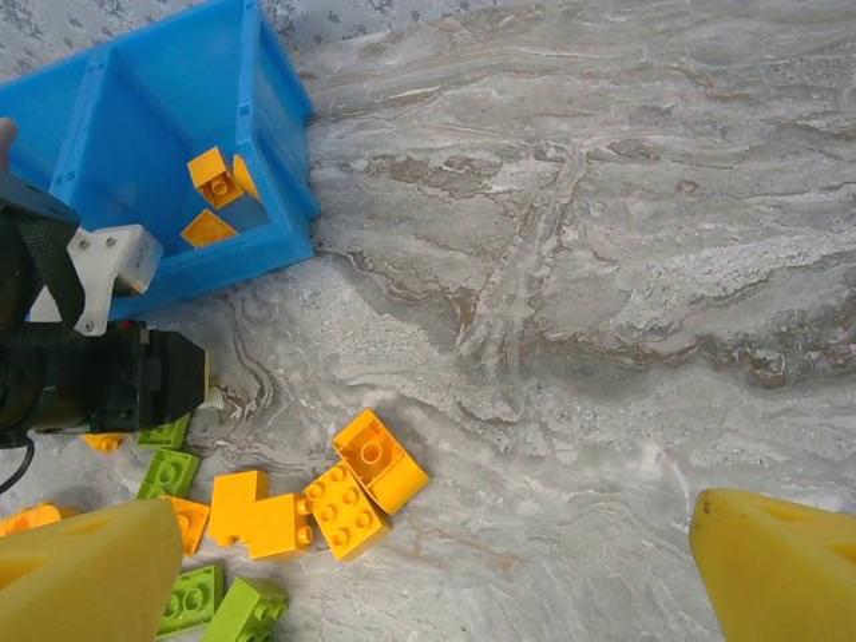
- Up or down relative to the camera picture to get the arm pointing at the green brick at [197, 589]?
= down
- Looking at the image, how far left or right of the fingertips is the green brick at [197, 589]? [mm] Just the number. Count right as positive.
= -141
- How far ahead of your fingertips is the green brick at [197, 589], counting only the way the gripper faces? [mm] Just the number.
= 145
